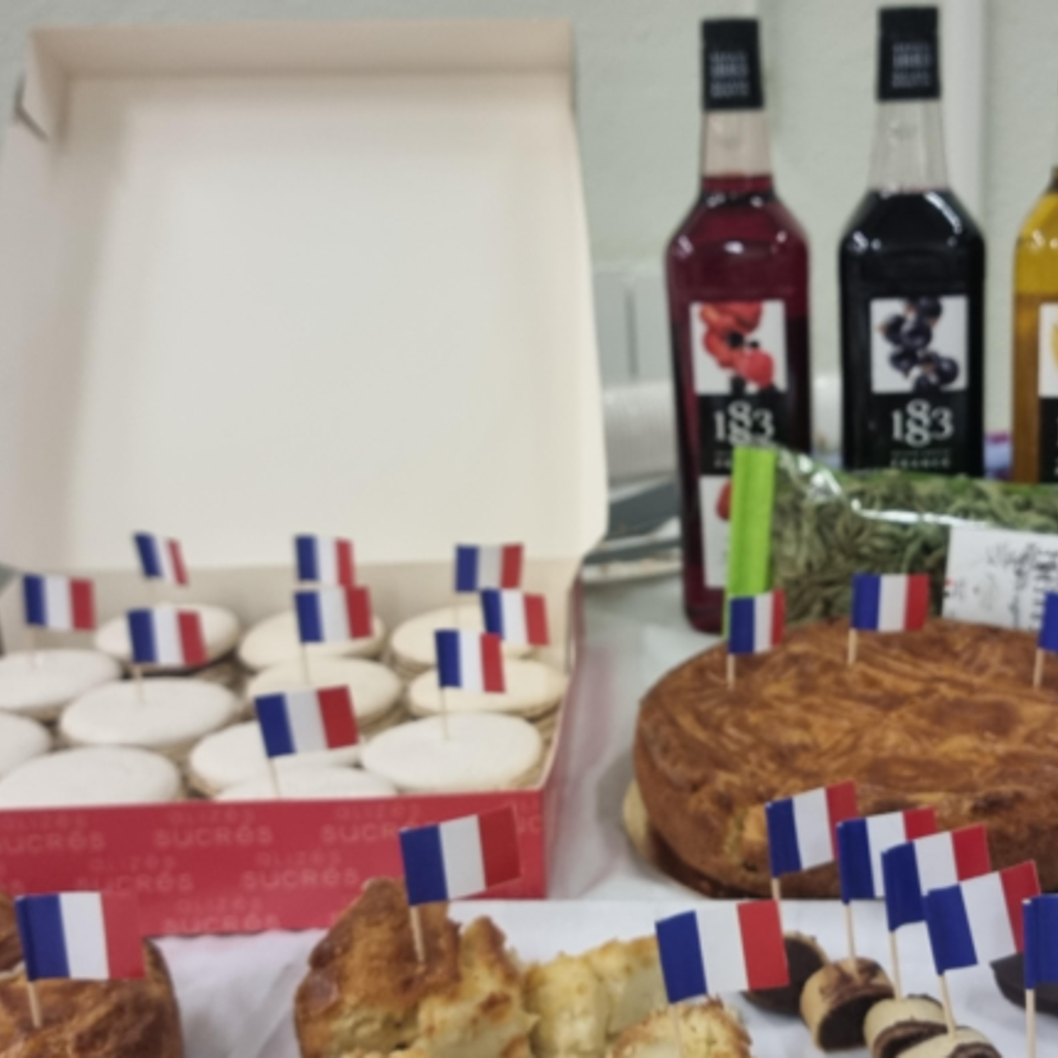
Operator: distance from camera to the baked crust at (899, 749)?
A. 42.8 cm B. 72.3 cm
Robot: B. 72.3 cm
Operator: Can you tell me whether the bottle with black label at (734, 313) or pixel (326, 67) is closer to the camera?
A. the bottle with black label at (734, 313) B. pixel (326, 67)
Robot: A. the bottle with black label at (734, 313)
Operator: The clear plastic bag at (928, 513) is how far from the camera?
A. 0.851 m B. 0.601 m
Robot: A. 0.851 m
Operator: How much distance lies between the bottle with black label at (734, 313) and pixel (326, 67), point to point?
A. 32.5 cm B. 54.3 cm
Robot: A. 32.5 cm
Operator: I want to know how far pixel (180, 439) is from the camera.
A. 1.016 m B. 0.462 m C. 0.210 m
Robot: A. 1.016 m
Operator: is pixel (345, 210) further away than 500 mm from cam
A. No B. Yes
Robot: B. Yes
